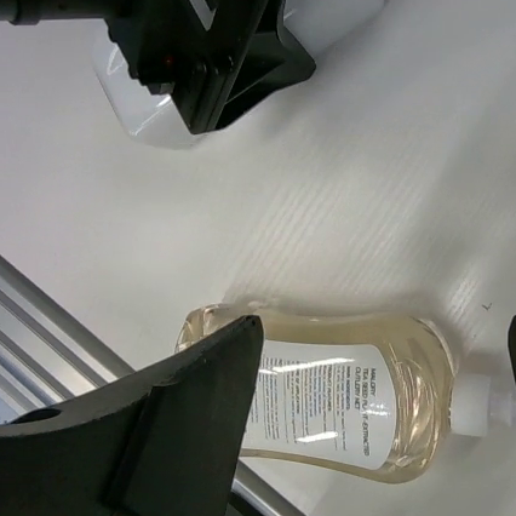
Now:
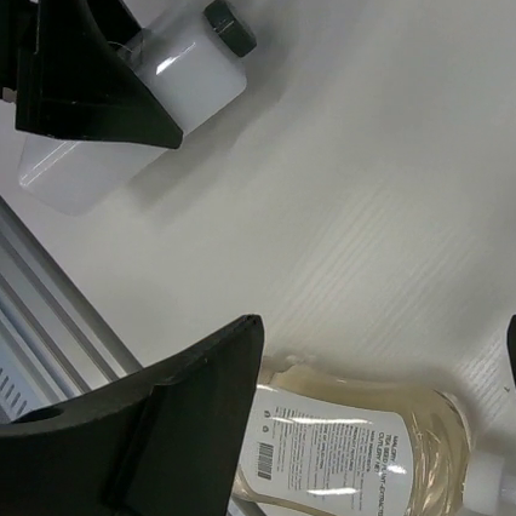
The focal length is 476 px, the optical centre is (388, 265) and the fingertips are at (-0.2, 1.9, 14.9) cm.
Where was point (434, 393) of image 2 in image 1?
[410, 319]
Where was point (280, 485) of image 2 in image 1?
[257, 435]
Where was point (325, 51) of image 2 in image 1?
out of view
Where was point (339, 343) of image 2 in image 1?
[304, 281]
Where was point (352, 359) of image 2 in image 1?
[320, 294]
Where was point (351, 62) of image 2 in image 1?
out of view
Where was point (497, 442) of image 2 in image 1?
[481, 362]
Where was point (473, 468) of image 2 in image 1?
[458, 391]
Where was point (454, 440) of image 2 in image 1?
[436, 364]
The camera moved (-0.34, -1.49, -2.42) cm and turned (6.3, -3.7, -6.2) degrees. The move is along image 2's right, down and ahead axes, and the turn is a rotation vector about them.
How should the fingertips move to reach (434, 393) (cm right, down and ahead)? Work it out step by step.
In image 1: (410, 319)
Lens distortion: small
With the camera's turn undone = (410, 319) rotated by (-6.3, 3.7, 6.2) degrees = (433, 377)
Parallax in y = 377 - 393 = -16 px
Pixels from centre = 377 - 265 = 112 px
Depth = (focal length * move down - pixels from centre * move ahead) / parallax = (476 * (-1.49) - 112 * (-2.42)) / (-16) = (-709.24 - (-271.04)) / (-16) = -438.2 / (-16) = 27.4 cm
Right of the camera = (x - centre x) * depth / focal length = (434 - 388) * 27.4 / 476 = 2.6 cm
Down from the camera = (y - centre y) * depth / focal length = (393 - 265) * 27.4 / 476 = 7.4 cm
Offset = (right, down, depth) - fingertips = (2.6, 7.4, 27.4) - (-0.2, 1.9, 14.9) = (2.8, 5.5, 12.5) cm
Between the fingers? no
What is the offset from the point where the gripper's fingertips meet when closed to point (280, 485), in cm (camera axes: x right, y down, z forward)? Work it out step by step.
In image 1: (257, 435)
Lens distortion: small
With the camera's turn undone = (257, 435) rotated by (-6.3, 3.7, 6.2) degrees = (264, 479)
Parallax in x = 264 - 280 = -16 px
Pixels from centre = 264 - 388 = -124 px
Depth = (focal length * move right - pixels from centre * move ahead) / parallax = (476 * (-0.34) - (-124) * (-2.42)) / (-16) = (-161.84 - 300.08) / (-16) = -461.92 / (-16) = 28.9 cm
Right of the camera = (x - centre x) * depth / focal length = (280 - 388) * 28.9 / 476 = -6.6 cm
Down from the camera = (y - centre y) * depth / focal length = (485 - 265) * 28.9 / 476 = 13.4 cm
Offset = (right, down, depth) - fingertips = (-6.6, 13.4, 28.9) - (-0.2, 1.9, 14.9) = (-6.4, 11.5, 14.0) cm
Between the fingers? no
